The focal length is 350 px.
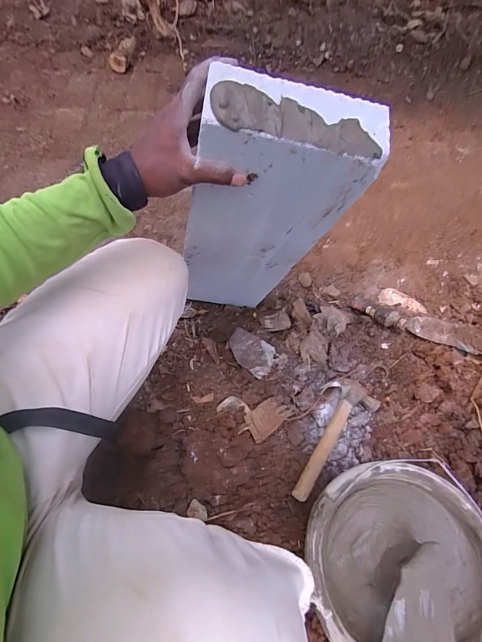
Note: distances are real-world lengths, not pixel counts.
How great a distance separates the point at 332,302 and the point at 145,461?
589 mm

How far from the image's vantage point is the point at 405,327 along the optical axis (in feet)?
2.847

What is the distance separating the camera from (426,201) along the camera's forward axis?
1.068 metres

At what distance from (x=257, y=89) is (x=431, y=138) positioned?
1.078 m

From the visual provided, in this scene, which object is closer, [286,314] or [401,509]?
[401,509]

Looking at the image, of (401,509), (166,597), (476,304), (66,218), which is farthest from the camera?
(476,304)

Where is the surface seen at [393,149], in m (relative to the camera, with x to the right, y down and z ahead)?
(0.482, -0.543, 1.111)

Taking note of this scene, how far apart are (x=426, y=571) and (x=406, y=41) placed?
5.656 ft

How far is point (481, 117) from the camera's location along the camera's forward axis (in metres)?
1.219

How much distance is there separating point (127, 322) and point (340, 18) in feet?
5.218

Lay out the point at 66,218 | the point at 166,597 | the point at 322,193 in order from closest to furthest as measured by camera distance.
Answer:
the point at 166,597 < the point at 66,218 < the point at 322,193

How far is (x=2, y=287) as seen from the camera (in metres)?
0.363

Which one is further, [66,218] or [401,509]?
[401,509]

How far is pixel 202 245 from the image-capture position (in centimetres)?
59.8

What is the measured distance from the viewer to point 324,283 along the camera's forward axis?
3.148 feet

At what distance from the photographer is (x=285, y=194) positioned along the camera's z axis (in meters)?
0.433

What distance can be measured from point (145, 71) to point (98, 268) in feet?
4.066

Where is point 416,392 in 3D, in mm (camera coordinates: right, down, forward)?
(375, 152, 753)

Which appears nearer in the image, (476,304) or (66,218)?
(66,218)

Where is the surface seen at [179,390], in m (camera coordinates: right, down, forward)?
(-0.126, 0.141, 0.716)

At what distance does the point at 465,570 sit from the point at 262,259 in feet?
1.788

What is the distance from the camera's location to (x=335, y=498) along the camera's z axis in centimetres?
49.4

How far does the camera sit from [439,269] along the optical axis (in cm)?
99.9
